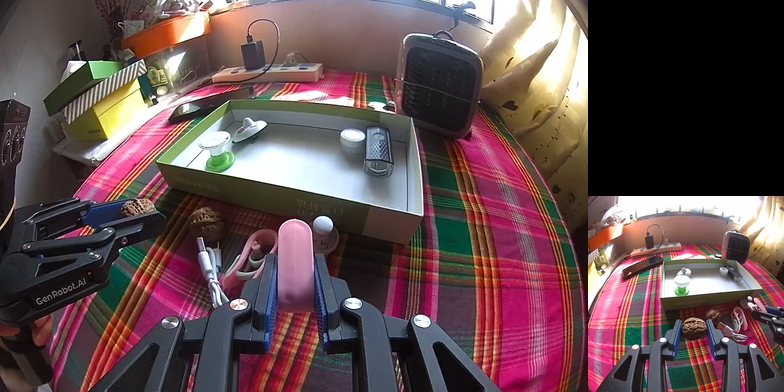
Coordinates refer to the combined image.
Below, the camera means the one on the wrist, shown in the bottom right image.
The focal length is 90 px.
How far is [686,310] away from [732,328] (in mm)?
96

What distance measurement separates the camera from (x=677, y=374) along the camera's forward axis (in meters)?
0.097

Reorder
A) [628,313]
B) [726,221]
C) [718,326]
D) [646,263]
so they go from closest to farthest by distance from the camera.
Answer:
1. [718,326]
2. [628,313]
3. [646,263]
4. [726,221]

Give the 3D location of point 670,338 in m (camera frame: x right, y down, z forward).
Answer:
(-0.015, 0.041, 0.079)

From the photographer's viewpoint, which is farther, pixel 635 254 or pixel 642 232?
pixel 642 232

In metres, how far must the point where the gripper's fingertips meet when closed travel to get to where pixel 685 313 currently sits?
0.046

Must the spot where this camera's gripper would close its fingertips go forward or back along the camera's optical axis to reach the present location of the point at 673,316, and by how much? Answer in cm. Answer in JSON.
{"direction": "forward", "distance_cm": 4.1}

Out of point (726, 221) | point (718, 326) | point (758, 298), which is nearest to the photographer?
point (718, 326)

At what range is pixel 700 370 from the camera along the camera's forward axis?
10.1 cm

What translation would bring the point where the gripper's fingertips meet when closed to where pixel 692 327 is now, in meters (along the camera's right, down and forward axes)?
(-0.004, -0.005, -0.033)

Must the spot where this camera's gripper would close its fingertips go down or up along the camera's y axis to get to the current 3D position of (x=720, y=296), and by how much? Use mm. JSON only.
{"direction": "up", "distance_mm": 37}

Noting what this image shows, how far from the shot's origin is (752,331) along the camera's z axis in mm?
139

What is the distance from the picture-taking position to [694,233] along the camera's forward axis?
50.2 cm

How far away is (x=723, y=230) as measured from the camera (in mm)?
484

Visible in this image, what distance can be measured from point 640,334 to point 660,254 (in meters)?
0.362

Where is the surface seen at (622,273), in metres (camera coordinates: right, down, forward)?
(-0.219, -0.072, 0.262)

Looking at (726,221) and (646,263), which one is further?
(726,221)

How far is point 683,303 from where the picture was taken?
0.165m

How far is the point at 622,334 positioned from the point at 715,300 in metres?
0.196

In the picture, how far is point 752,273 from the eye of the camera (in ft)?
0.992

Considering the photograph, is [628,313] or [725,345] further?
[628,313]

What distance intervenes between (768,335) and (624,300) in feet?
1.132

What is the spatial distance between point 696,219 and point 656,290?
0.517 m

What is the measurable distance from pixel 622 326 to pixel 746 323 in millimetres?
240

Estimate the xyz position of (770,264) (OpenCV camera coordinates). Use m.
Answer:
(0.765, -0.287, 0.561)

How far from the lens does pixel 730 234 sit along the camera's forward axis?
0.264 meters

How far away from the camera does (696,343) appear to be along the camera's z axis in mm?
133
